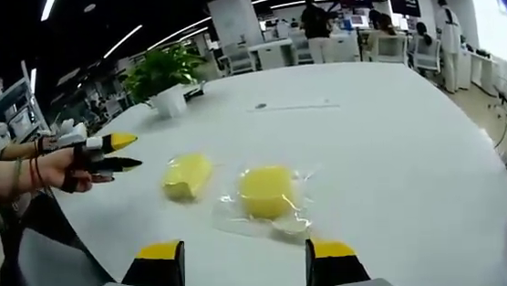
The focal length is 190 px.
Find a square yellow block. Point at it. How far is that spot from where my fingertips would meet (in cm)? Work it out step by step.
Where the fingertips would meet: at (260, 236), depth ≈ 12.8 cm
Square yellow block: at (266, 185), depth ≈ 26.7 cm
Ahead = object depth − fingertip depth = 26.7 − 12.8 = 13.9 cm
Right of the fingertips ≈ 1.9 cm
Down from the fingertips ≈ -1.6 cm
Distance = √(ahead² + right² + down²) = √(13.9² + 1.9² + (-1.6)²) = 14.1 cm
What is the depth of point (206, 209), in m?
0.316
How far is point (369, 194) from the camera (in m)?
0.239
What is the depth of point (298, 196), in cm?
26.8
